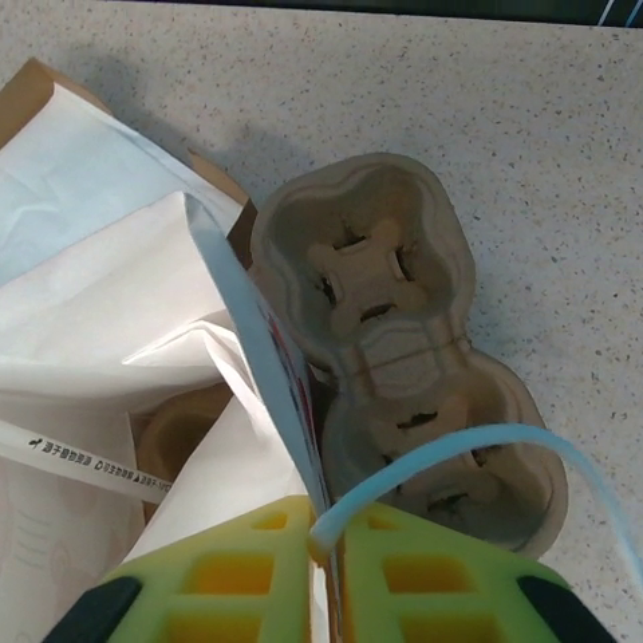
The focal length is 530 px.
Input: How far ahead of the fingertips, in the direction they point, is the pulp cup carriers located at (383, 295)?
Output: Something like 8in.
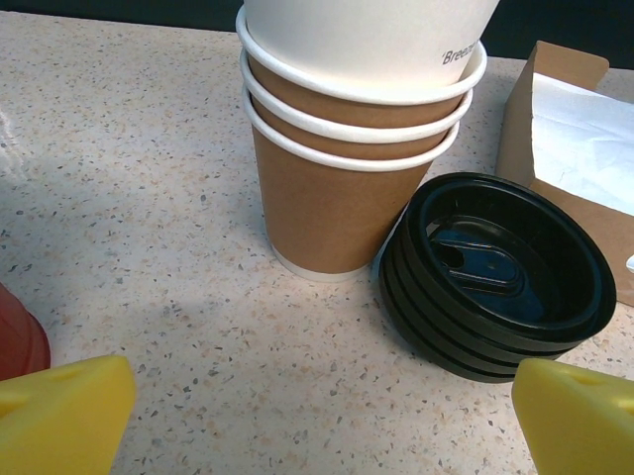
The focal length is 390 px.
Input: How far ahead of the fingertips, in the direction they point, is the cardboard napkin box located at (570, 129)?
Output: Something like 9in.
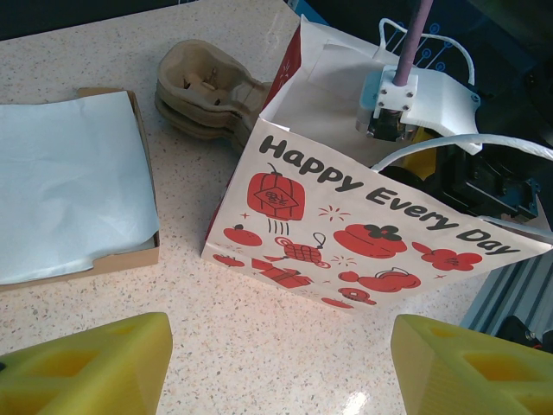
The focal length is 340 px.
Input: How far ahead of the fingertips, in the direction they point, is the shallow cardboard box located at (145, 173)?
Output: Something like 11in.
